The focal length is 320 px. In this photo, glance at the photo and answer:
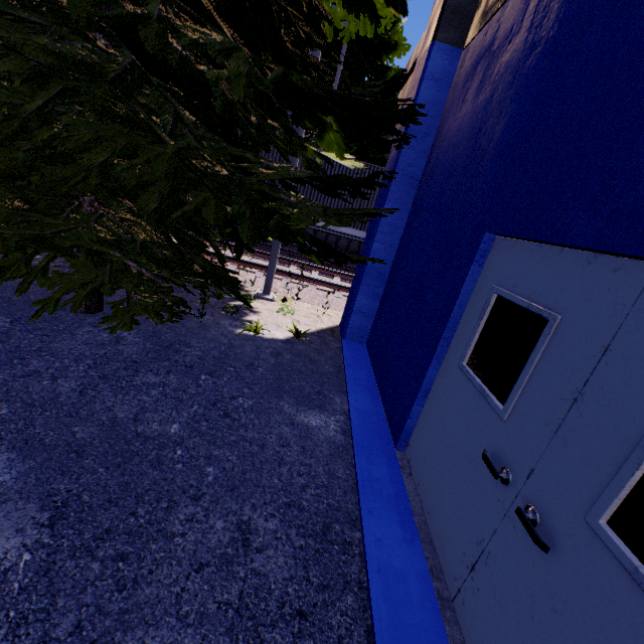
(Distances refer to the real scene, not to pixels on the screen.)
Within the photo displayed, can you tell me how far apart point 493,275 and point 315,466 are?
8.06 ft

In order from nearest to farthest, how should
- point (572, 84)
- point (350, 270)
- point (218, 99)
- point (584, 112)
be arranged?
point (584, 112), point (572, 84), point (218, 99), point (350, 270)

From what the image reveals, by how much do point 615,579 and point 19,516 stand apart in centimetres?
336

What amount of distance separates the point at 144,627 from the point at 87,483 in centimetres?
116

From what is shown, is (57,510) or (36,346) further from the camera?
(36,346)

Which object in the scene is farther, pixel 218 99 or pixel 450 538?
pixel 218 99

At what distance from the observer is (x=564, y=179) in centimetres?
206

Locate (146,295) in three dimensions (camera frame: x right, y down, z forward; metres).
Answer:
(-2.12, -0.32, 3.89)

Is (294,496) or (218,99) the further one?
(218,99)

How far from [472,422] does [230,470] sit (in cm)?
213

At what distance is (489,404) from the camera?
7.86 feet

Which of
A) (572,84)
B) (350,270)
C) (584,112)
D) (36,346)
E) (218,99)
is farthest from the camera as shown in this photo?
(350,270)

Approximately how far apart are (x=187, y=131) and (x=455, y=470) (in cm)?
403

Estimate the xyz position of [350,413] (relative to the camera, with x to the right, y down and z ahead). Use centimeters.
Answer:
(37, 118, 416)

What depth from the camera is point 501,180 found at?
9.27 ft

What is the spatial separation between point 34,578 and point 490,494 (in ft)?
9.36

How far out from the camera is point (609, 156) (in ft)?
5.78

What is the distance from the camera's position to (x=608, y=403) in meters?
1.55

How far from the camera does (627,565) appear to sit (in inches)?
51.3

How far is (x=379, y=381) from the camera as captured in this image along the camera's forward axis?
16.2 feet

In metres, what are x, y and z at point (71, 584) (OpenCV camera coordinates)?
(-1.47, 1.55, 1.90)

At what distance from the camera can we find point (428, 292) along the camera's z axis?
3885 mm

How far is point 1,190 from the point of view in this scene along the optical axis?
6.03 feet
